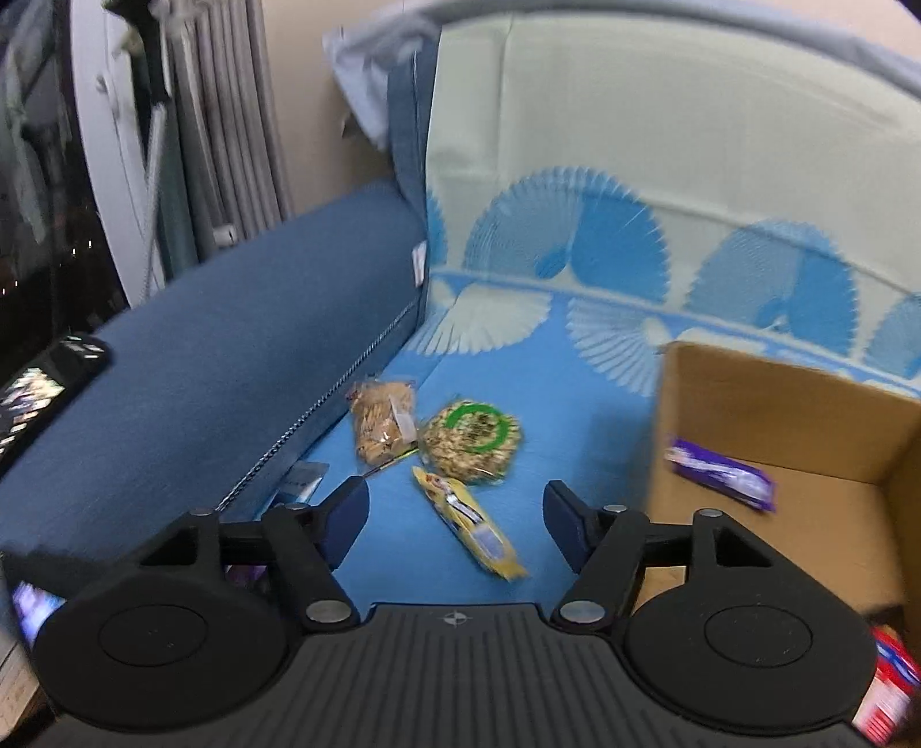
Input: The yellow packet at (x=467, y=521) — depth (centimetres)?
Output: 30.7 cm
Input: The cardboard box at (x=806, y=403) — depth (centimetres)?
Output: 26.0 cm
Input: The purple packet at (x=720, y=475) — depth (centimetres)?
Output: 28.6 cm
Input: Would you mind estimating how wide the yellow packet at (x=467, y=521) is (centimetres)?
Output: 2.8 cm
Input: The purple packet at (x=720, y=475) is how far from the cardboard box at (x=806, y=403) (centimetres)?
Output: 9.6 cm
